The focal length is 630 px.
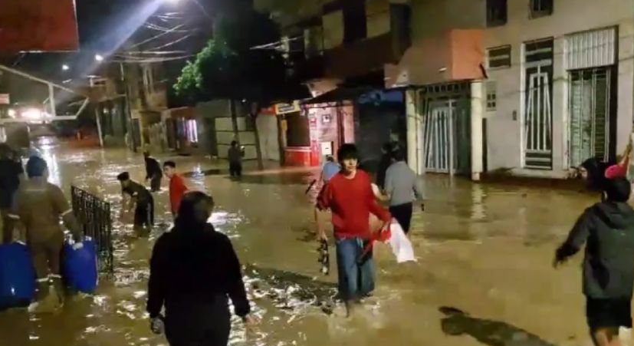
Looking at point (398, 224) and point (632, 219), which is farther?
point (398, 224)

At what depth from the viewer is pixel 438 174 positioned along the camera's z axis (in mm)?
19753

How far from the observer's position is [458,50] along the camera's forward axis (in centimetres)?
1722

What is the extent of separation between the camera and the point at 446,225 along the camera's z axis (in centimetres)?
1140

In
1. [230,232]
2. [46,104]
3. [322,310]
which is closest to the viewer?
[322,310]

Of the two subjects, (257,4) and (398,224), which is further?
(257,4)

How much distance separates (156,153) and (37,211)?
3697 centimetres

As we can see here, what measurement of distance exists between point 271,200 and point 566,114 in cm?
770

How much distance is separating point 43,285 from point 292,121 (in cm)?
2187

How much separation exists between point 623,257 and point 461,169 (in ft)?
49.6

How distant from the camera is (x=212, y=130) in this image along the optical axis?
38719mm

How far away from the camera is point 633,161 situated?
11.8 metres

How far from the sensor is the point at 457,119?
19.1 meters

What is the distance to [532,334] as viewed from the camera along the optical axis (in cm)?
574

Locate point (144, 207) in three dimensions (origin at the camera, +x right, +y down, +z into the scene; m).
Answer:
(-3.40, 0.68, 12.53)

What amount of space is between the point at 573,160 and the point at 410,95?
6591 millimetres

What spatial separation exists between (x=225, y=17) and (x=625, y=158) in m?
20.0

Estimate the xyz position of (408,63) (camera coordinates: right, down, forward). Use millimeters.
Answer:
(2849, -3393, 19403)

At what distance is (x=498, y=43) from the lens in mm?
17140

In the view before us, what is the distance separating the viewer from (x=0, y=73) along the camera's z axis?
1427 centimetres

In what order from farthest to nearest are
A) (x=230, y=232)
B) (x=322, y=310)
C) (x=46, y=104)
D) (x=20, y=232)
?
(x=46, y=104), (x=230, y=232), (x=20, y=232), (x=322, y=310)

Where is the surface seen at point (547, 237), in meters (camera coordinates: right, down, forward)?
(3.68, 1.03, 9.91)

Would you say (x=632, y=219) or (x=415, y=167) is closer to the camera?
(x=632, y=219)
